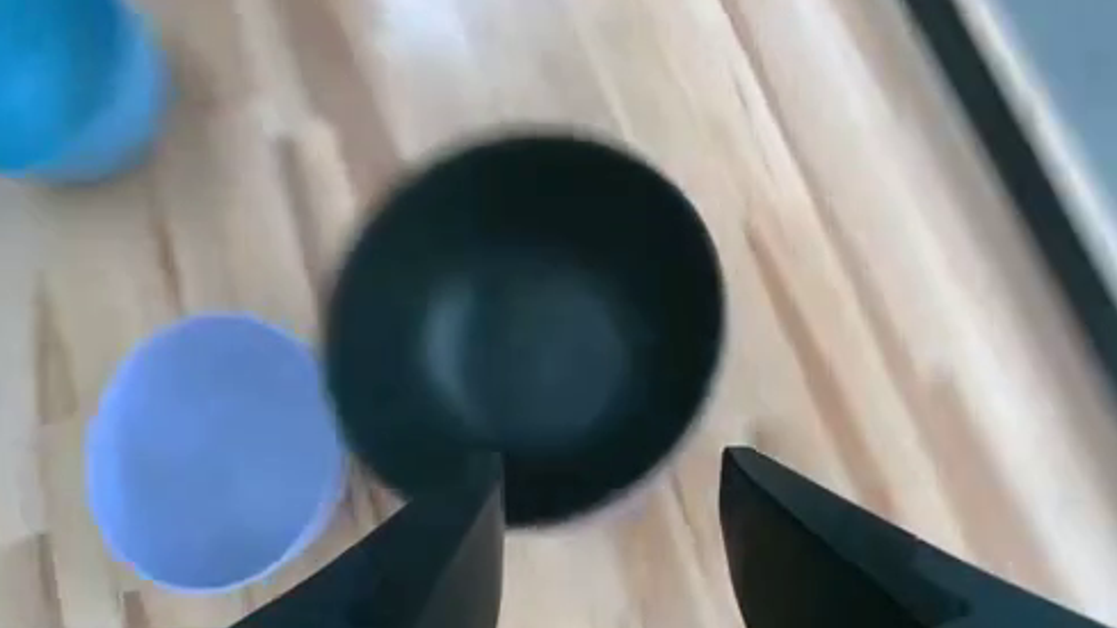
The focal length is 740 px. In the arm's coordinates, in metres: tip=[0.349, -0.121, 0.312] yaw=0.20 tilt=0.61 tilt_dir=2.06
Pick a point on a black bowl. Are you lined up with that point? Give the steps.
Black bowl: pixel (528, 302)
Where the gripper would land if lowered straight down: (683, 513)
Offset right in the picture ≈ -0.069 m
Offset up in the picture ≈ 0.101 m
Picture right, in the arm's axes = (cos(yaw), sin(yaw)) = (cos(0.20), sin(0.20)) = (0.980, 0.199)
Picture up, in the arm's axes = (-sin(yaw), cos(yaw)) = (-0.199, 0.980)
Move = offset right * picture right + offset up * picture up = -0.069 * (0.980, 0.199) + 0.101 * (-0.199, 0.980) = (-0.088, 0.085) m
Goal = tip + move = (0.349, -0.121) + (-0.088, 0.085) = (0.261, -0.036) m
Length of the move = sqrt((-0.088)^2 + 0.085^2) = 0.122 m
Lined up (within 0.02 m)? 0.122 >= 0.02, so no
